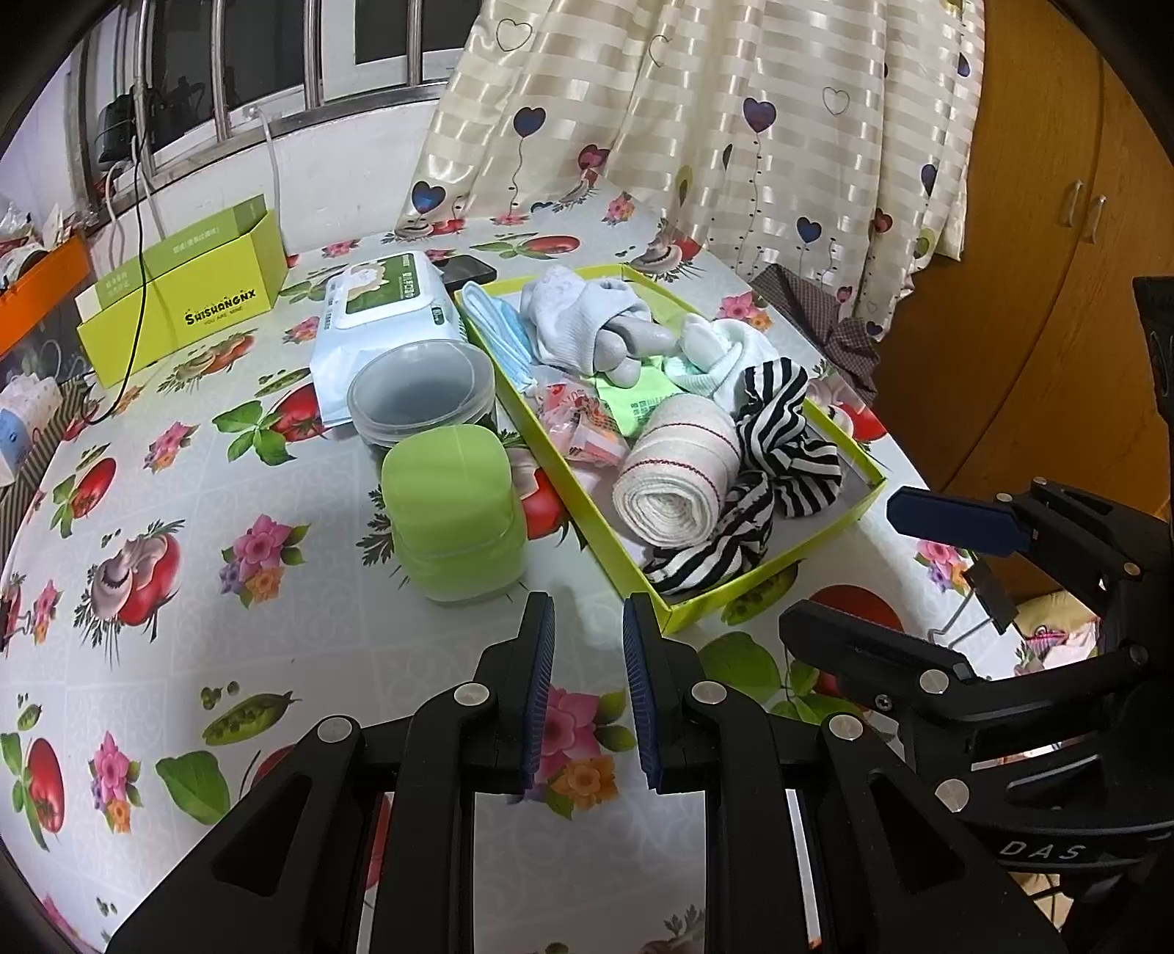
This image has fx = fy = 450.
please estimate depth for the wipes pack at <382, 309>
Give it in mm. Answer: Its depth is about 231 mm.
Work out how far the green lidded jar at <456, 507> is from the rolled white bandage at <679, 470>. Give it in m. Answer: 0.084 m or so.
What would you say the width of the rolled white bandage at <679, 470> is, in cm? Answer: 4.3 cm wide.
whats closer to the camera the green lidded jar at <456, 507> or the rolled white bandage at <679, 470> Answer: The green lidded jar is the nearer one.
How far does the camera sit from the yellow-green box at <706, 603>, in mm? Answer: The depth is 168 mm.
